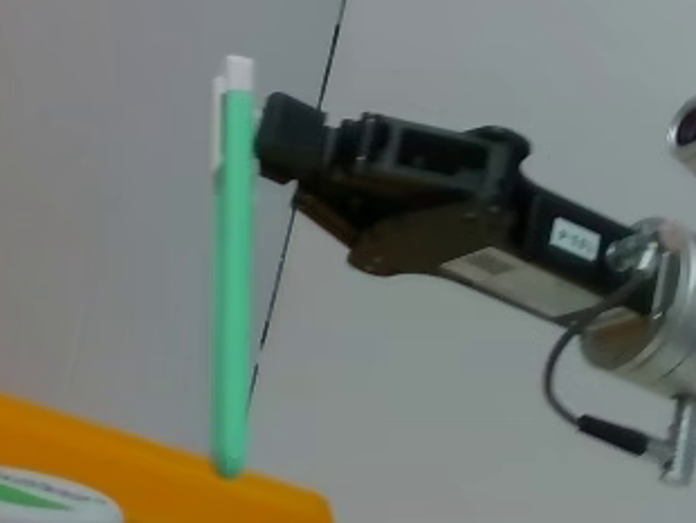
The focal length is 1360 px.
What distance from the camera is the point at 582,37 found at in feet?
2.933

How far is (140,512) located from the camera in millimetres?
610

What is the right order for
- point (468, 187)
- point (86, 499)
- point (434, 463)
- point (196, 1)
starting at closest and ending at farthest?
point (86, 499), point (468, 187), point (196, 1), point (434, 463)

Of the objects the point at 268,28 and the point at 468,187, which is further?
the point at 268,28

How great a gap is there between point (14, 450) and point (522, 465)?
0.366 meters

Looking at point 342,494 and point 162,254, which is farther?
point 342,494

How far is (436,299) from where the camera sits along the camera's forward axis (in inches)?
36.09

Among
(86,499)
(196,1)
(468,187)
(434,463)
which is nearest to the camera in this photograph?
(86,499)

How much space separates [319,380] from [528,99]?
9.31 inches

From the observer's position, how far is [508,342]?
2.937 ft

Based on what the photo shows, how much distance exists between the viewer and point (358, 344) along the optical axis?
0.935m

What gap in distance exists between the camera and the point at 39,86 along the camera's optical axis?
681 mm

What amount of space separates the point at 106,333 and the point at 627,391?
328mm

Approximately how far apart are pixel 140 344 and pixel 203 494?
0.767ft

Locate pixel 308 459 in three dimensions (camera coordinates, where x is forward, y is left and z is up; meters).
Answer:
(0.941, 0.027, -0.137)

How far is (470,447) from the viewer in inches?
35.36

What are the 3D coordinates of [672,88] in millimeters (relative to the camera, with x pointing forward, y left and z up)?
(870, -204, 108)

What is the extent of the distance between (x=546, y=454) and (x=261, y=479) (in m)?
0.330

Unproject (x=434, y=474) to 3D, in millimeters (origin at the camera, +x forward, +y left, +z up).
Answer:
(906, -58, -143)

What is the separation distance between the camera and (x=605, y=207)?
880mm

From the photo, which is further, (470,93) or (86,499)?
(470,93)

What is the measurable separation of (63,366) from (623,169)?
37.3 cm

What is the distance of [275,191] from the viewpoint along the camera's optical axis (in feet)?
3.057
